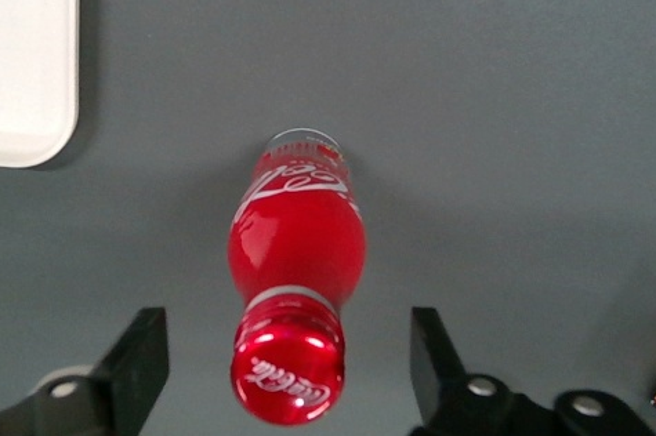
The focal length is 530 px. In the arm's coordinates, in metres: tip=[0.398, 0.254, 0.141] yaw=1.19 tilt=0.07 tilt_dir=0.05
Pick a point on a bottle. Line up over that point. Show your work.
Bottle: pixel (293, 251)
Where the gripper would land: (282, 326)
Error right in the picture ~ 0.004 m
Error up in the picture ~ 0.018 m
Picture right, in the arm's axes = (cos(yaw), sin(yaw)) = (cos(1.19), sin(1.19)) = (0.372, 0.928)
Picture up, in the arm's axes = (-sin(yaw), cos(yaw)) = (-0.928, 0.372)
Move = error right * picture right + error up * picture up = 0.004 * (0.372, 0.928) + 0.018 * (-0.928, 0.372) = (-0.015, 0.010) m
New position = tip + move = (0.398, 0.254) + (-0.015, 0.010) = (0.383, 0.264) m
Distance to move = sqrt((-0.015)**2 + 0.010**2) = 0.018 m
Lined up before moving (within 0.02 m)? 0.018 < 0.02, so yes
